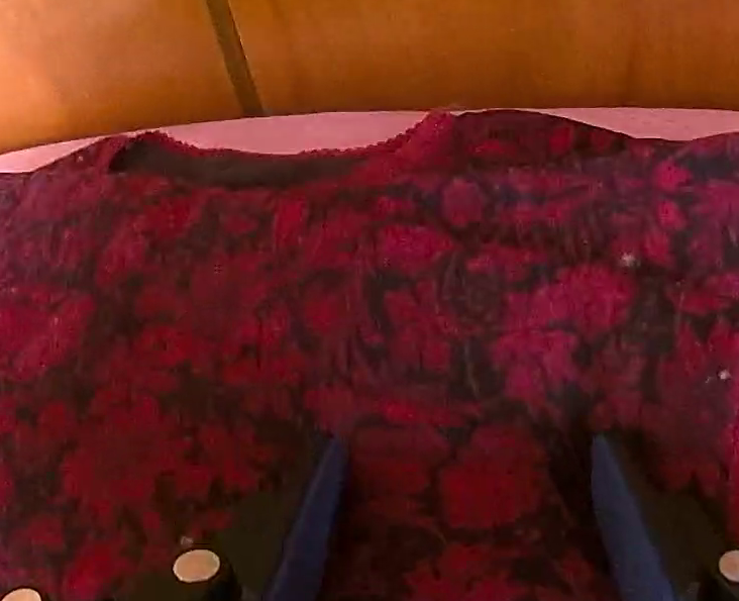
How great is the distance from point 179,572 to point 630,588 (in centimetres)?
6.9

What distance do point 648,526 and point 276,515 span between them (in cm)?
5.8

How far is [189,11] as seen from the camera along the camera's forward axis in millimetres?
368

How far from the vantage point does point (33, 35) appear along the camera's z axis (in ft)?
1.32

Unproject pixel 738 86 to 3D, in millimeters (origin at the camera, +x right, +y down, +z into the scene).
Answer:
(225, -136, 323)

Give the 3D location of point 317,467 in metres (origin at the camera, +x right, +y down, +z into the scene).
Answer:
(-0.010, 0.030, 0.110)

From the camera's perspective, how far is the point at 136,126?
0.44 m

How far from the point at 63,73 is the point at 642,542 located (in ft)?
1.61

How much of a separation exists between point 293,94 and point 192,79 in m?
0.08

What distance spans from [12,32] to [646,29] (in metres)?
0.46

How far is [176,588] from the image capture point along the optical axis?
0.08 metres

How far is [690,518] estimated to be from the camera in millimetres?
82

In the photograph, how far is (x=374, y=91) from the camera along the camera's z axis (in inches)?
15.30

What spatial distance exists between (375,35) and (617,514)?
33.3 cm

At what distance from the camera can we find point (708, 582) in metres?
0.07

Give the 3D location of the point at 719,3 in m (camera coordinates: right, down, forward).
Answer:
(0.196, -0.174, 0.289)

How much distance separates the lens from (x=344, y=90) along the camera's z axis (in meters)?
0.39

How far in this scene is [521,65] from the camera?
13.93 inches
